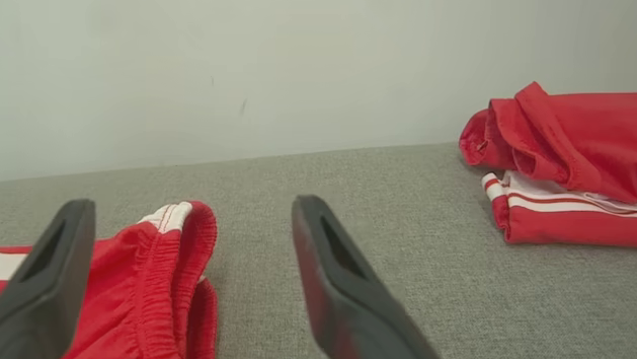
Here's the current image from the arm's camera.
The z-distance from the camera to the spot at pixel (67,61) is 21.4 in.
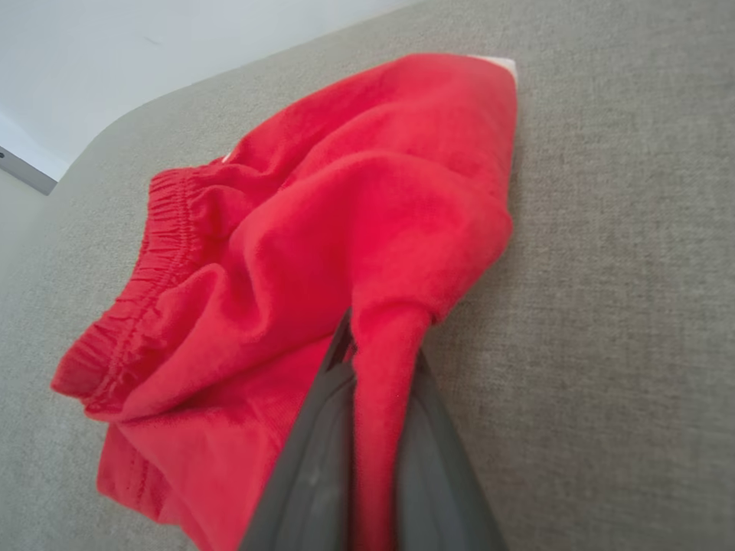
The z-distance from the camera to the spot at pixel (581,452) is 3.4 in.
